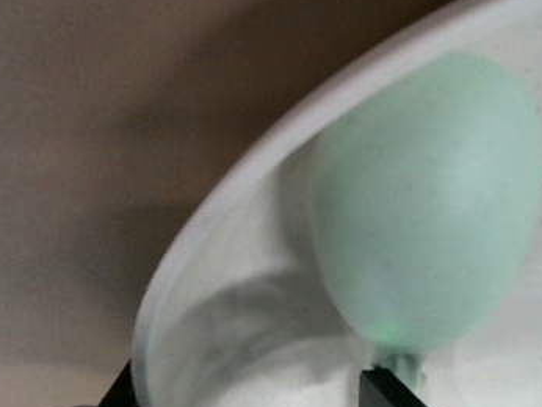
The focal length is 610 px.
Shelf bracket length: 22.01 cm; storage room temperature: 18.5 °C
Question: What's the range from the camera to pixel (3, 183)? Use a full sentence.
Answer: In camera coordinates, pixel (3, 183) has a depth of 0.118 metres.

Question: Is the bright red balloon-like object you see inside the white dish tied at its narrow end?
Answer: It's pale green, not red.

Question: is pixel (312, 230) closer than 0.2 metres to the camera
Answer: Yes

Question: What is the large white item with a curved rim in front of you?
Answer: A plate or shallow dish.

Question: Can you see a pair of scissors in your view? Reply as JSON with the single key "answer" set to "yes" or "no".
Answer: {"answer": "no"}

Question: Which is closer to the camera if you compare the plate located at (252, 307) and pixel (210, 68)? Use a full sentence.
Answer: Checking the plate located at (252, 307) against pixel (210, 68), the one with less depth is pixel (210, 68).

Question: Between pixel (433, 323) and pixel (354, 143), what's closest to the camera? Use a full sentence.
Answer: Measured from the camera, the closer of pixel (433, 323) and pixel (354, 143) is pixel (354, 143).

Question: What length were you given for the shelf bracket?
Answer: 22.01 cm

